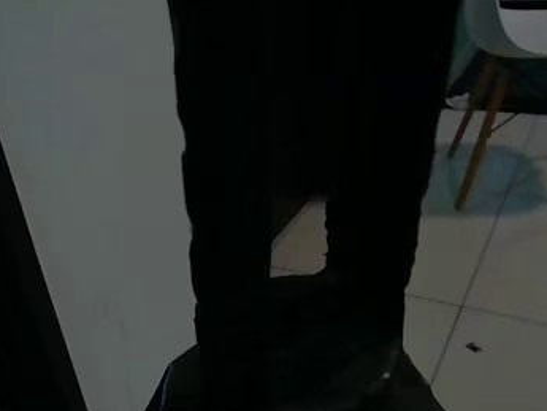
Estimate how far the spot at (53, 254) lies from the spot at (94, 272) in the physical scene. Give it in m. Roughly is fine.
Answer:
About 0.08 m, straight-line.
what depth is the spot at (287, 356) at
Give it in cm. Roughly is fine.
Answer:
Around 7 cm.
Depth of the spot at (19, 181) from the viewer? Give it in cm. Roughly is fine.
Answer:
I'd say 71 cm.
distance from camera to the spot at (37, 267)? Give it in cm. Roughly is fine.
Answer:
Its depth is about 74 cm.
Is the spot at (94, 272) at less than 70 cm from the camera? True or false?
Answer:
False.
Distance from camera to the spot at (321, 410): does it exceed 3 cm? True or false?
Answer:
True.
